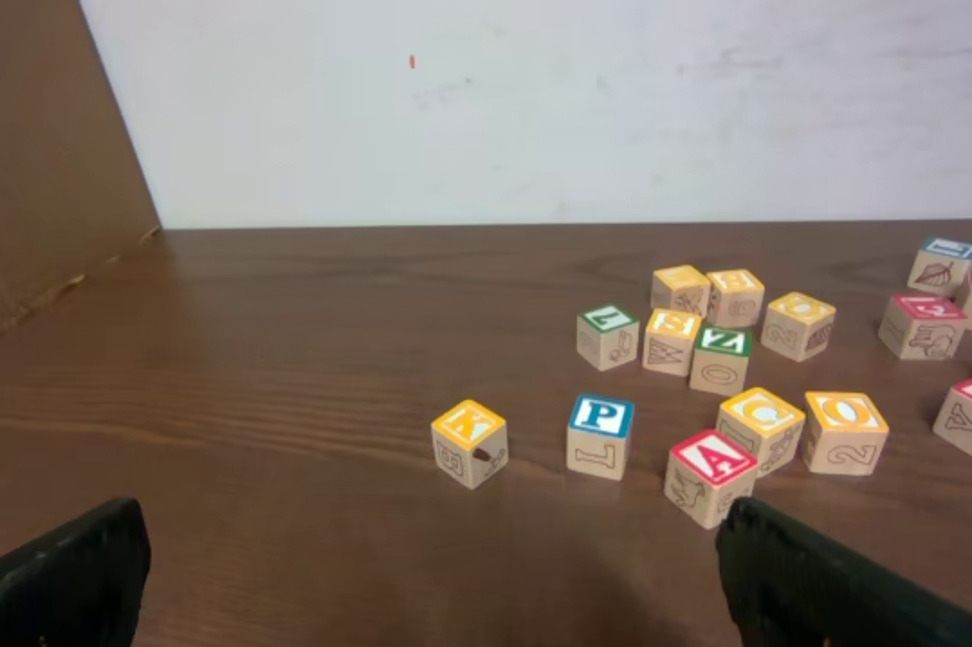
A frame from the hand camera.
### If the goal is to move the gripper toward the cube @ (601, 415), is the correct sideways direction left or right?
right

### Straight-line from the fingertips, is the block @ (709, 474) further than 15 inches away? Answer yes or no.
no

